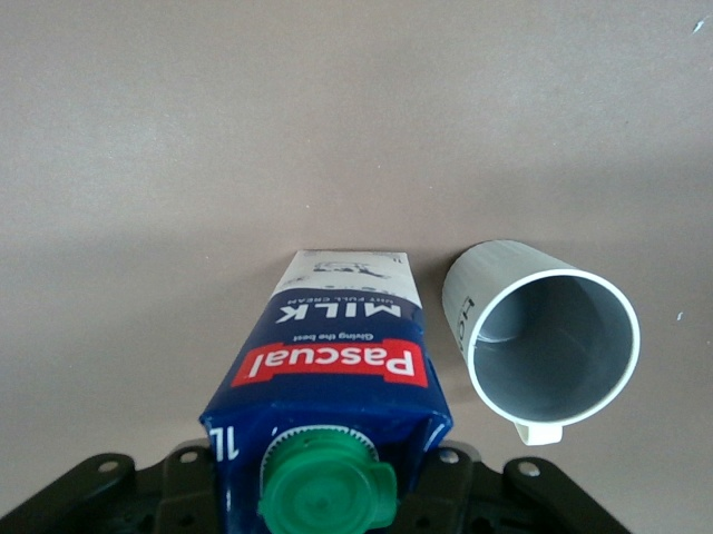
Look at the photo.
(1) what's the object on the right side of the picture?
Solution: it's a white mug.
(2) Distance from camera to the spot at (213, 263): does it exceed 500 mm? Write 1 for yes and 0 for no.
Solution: 0
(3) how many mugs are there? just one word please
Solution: one
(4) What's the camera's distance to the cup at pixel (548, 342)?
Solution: About 279 mm.
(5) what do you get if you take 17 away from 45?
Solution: it's 28
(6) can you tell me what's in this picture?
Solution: a blue carton of pascual milk with a green cap sits between black gripper fingers, next to a white mug on a plain greyish surface.
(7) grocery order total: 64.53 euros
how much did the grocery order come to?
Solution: 64.53 euros
